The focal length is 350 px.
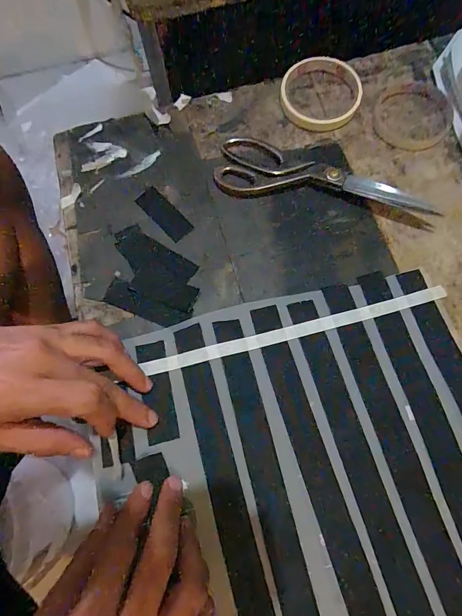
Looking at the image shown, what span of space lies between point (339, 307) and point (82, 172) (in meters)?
0.301

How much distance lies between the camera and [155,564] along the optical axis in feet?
0.699

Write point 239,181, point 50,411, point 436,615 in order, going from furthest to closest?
point 239,181 → point 436,615 → point 50,411

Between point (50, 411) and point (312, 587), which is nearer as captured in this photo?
point (50, 411)

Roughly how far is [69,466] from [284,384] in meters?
0.532

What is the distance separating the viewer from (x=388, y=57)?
416mm

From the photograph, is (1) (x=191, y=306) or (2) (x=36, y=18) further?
(2) (x=36, y=18)

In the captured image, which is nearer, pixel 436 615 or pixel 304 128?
pixel 436 615

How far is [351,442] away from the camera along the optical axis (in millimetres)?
299

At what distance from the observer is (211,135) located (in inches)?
15.31

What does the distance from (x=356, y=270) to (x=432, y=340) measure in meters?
0.092

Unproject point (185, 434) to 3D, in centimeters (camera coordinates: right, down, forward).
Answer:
(-3.8, 10.6, 28.9)

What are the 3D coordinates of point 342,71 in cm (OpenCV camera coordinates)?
(12.8, -27.3, 40.0)

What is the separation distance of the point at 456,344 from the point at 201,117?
352mm

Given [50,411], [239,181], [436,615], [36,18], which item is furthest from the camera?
[36,18]

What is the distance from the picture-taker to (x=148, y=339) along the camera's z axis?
1.020ft

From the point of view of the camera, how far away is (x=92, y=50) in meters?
0.961

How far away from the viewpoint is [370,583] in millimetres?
258

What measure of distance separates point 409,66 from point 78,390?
1.629 feet

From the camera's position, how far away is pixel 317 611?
0.808ft

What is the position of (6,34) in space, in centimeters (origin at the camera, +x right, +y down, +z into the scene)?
(-63.0, -76.8, 97.0)

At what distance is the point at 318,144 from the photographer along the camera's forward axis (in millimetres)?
385

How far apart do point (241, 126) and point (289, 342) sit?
0.251 m
